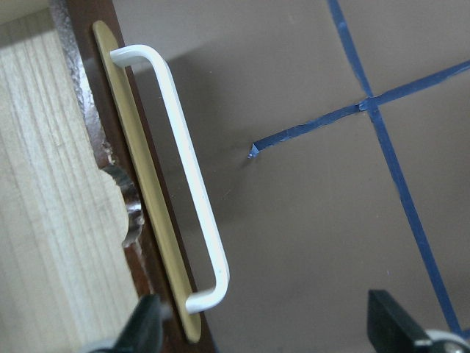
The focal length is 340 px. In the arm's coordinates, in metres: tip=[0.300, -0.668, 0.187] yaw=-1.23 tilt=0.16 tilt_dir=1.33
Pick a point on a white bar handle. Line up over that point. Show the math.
White bar handle: pixel (201, 301)
Where the gripper would land: (275, 231)
Offset right in the picture ≈ -0.040 m
Offset up in the picture ≈ -0.018 m
Picture right, in the arm's axes = (cos(yaw), sin(yaw)) = (cos(-1.23), sin(-1.23)) = (0.334, -0.942)
Picture up, in the arm's axes = (-sin(yaw), cos(yaw)) = (0.942, 0.334)
Move = offset right × picture right + offset up × picture up = -0.040 × (0.334, -0.942) + (-0.018) × (0.942, 0.334) = (-0.030, 0.032) m
Target = tip + move = (0.300, -0.668) + (-0.030, 0.032) = (0.270, -0.636) m
Length of the move = √((-0.030)² + 0.032²) = 0.044 m
Already lined up (within 0.02 m)? 0.044 ≥ 0.02, so no
